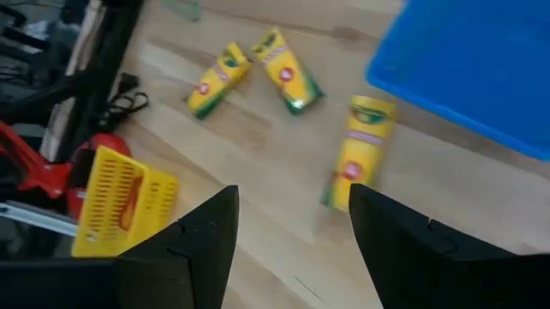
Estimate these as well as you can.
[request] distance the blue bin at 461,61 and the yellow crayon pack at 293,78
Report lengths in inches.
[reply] The distance is about 5.3 in.
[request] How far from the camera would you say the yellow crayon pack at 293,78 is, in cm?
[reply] 26.3 cm or so.
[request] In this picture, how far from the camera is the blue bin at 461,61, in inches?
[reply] It's about 8.3 in away.
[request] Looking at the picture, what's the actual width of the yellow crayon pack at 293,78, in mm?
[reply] Around 28 mm across.
